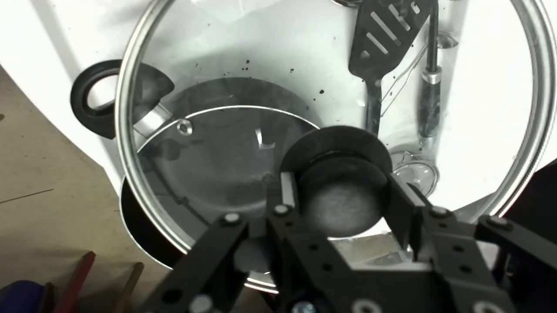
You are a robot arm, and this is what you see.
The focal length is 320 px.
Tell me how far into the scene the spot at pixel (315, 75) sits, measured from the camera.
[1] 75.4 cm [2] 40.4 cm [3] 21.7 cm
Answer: 2
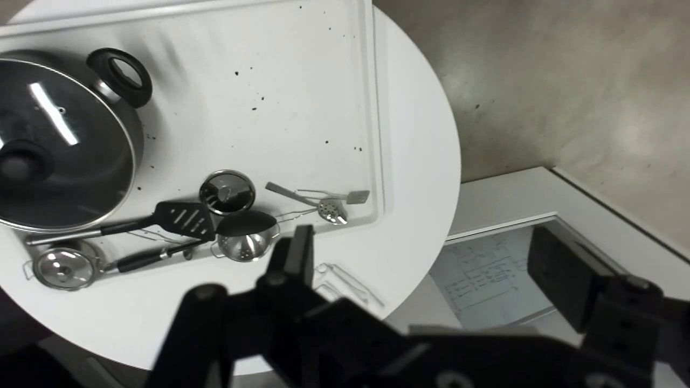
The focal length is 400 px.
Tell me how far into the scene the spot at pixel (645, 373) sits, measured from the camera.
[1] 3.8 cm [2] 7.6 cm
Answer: 2
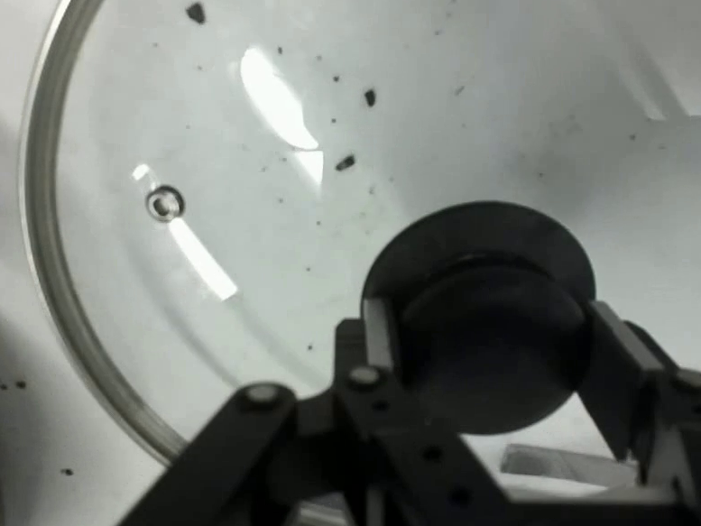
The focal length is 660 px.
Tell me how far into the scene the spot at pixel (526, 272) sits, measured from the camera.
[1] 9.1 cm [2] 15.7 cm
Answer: 2
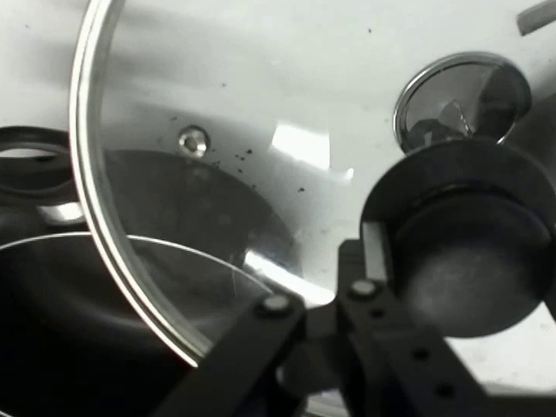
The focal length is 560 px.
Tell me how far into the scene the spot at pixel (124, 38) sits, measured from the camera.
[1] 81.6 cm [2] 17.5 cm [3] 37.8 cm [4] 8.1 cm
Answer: 3
